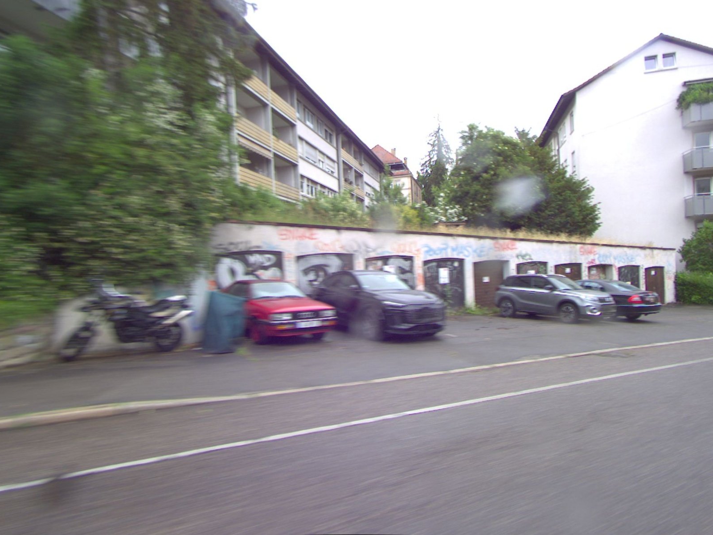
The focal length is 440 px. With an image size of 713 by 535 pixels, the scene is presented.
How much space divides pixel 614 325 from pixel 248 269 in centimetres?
1127

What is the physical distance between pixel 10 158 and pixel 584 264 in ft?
74.0

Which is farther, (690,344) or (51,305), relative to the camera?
(690,344)

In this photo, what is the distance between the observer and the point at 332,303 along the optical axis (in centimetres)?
945

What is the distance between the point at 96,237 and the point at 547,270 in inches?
717

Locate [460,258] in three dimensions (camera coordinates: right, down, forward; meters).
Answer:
(4.20, -0.35, 17.65)

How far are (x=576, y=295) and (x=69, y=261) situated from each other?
13945 millimetres

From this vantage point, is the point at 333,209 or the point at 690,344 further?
the point at 333,209

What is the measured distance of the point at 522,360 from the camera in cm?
830

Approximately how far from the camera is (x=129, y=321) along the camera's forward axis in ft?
26.2

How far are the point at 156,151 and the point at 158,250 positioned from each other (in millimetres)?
1875

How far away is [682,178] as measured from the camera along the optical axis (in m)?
29.2

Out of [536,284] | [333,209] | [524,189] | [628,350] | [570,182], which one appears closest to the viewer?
[628,350]

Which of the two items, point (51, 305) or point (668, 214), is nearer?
point (51, 305)

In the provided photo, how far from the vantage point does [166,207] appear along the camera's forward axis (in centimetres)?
910

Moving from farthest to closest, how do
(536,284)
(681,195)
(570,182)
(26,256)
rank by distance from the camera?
(681,195), (570,182), (536,284), (26,256)

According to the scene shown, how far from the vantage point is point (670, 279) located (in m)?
25.8

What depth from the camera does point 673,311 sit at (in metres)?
18.1

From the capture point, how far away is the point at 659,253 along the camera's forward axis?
25.2 metres

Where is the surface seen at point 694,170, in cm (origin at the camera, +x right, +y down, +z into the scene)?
(2231, -615, 2892)

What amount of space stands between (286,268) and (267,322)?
4.99 meters

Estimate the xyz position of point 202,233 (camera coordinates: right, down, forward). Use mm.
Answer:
(-4079, -854, 11630)

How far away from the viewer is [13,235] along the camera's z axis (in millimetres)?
7100
